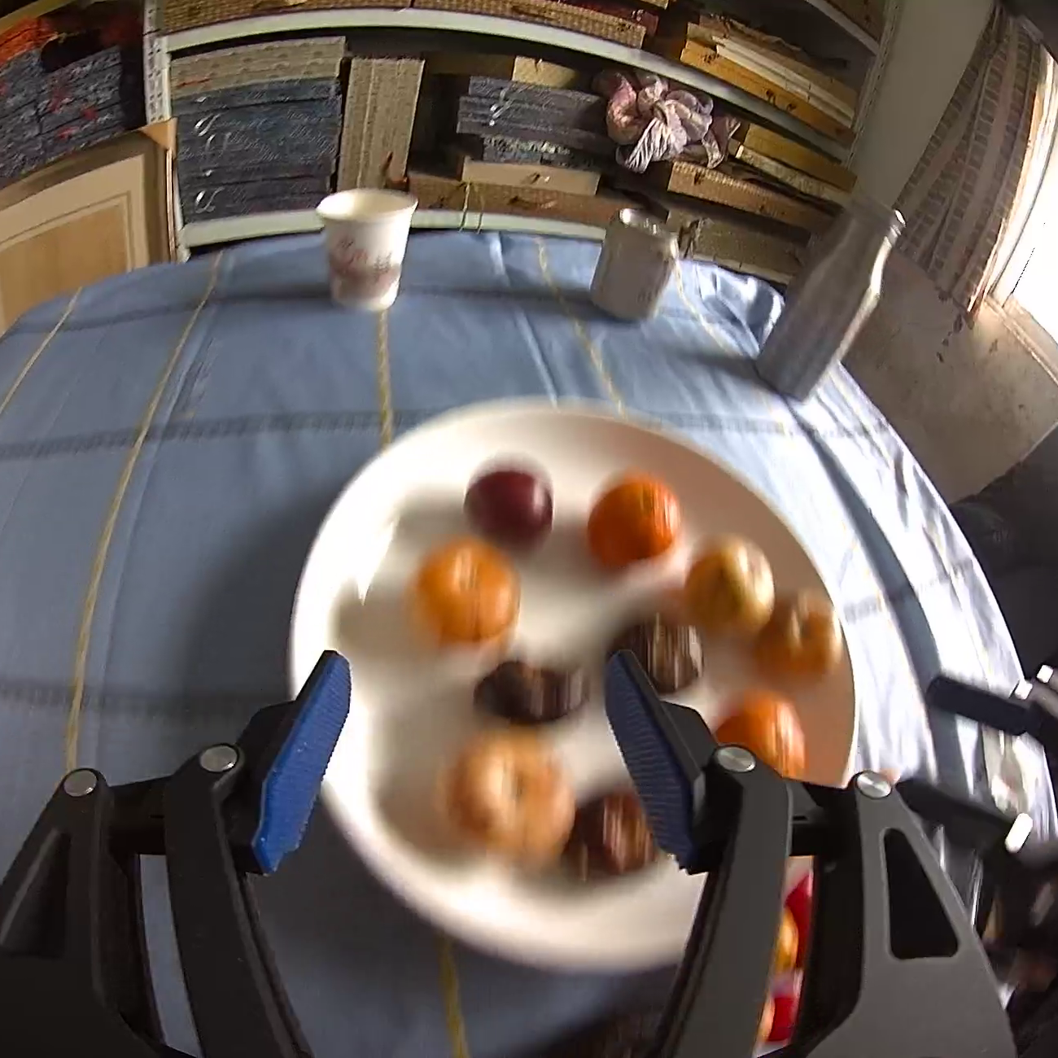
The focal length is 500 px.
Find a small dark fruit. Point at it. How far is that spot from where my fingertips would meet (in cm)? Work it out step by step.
Where the fingertips would meet: pixel (475, 667), depth ≈ 13.1 cm
Small dark fruit: pixel (508, 501), depth ≈ 20.9 cm
Ahead = object depth − fingertip depth = 20.9 − 13.1 = 7.8 cm
Right of the fingertips ≈ 1.4 cm
Down from the fingertips ≈ -5.0 cm
Distance = √(ahead² + right² + down²) = √(7.8² + 1.4² + (-5.0)²) = 9.4 cm
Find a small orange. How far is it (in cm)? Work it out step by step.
Location: (635, 523)
Opposite edges: (619, 480), (644, 560)
Size in pixels = √((644 − 619)² + (560 − 480)²) = 84 px
Real size ≈ 3.8 cm
Distance from the camera = focal length × real size ÷ size in pixels = 500 × 3.8 ÷ 84 = 22.6 cm
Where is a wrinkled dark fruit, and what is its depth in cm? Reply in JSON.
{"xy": [522, 692], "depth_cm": 16.2}
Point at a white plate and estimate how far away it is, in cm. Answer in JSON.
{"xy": [413, 714], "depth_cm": 18.0}
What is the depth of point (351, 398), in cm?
29.3
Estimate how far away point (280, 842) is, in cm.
6.4
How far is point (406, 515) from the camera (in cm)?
22.0
